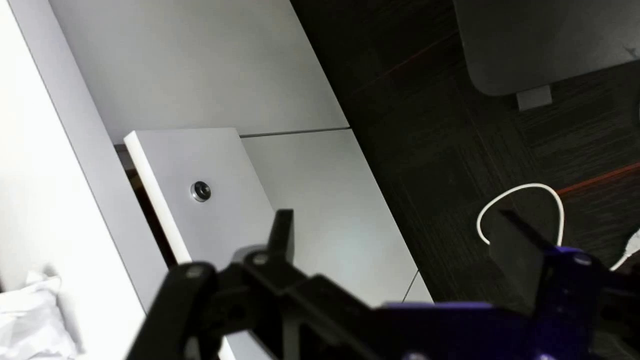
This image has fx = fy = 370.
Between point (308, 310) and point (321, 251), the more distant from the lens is point (321, 251).
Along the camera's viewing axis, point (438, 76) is 103 cm out.
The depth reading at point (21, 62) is 34 cm.
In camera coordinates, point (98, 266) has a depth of 33 cm.
